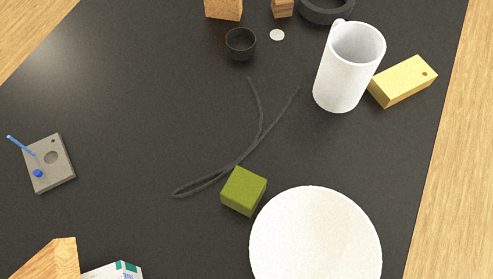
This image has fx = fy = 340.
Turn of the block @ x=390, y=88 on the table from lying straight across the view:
29 deg
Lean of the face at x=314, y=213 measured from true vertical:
44 deg
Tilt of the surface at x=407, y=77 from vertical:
90 deg
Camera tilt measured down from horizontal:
64 deg
